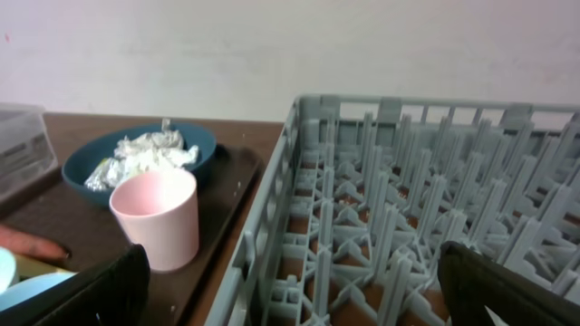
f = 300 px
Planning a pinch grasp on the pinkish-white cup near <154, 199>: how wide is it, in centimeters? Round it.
about 7cm
